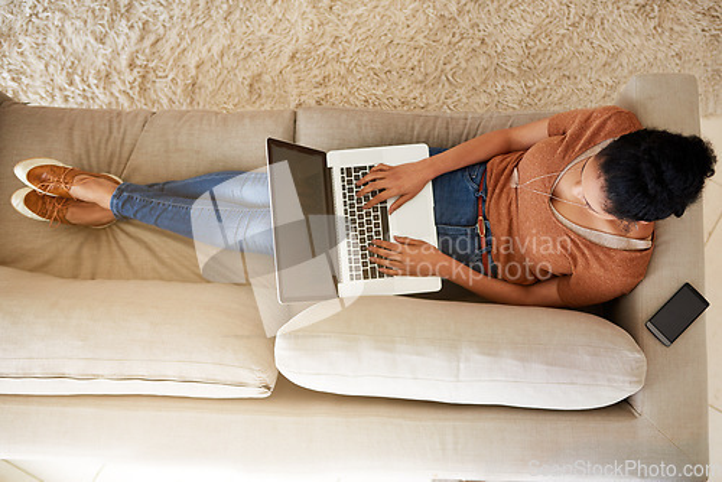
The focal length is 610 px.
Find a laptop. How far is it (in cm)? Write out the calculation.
Location: (340, 222)
Endpoints: (267, 140), (407, 293)
Size in the image = √((407 - 267)² + (293 - 140)²) = 207 px
Real size ≈ 42.3 cm
Distance from the camera = focal length · real size / size in the image = 610 · 42.3 / 207 = 124.7 cm
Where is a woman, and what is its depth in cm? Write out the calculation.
Location: (487, 205)
Endpoints: (19, 205), (695, 199)
Size in the image = √((695 - 19)² + (205 - 199)²) = 676 px
Real size ≈ 132.7 cm
Distance from the camera = focal length · real size / size in the image = 610 · 132.7 / 676 = 119.7 cm
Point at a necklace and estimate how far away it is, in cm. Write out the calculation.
Location: (540, 192)
Endpoints: (511, 176), (585, 205)
Size in the image = √((585 - 511)² + (205 - 176)²) = 79 px
Real size ≈ 15.9 cm
Distance from the camera = focal length · real size / size in the image = 610 · 15.9 / 79 = 122.8 cm
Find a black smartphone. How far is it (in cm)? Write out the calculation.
Location: (677, 315)
Endpoints: (656, 335), (698, 292)
Size in the image = √((698 - 656)² + (335 - 292)²) = 60 px
Real size ≈ 10.9 cm
Distance from the camera = focal length · real size / size in the image = 610 · 10.9 / 60 = 110.8 cm
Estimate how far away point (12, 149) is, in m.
1.335
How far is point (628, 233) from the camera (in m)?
1.073
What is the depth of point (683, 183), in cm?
96.7
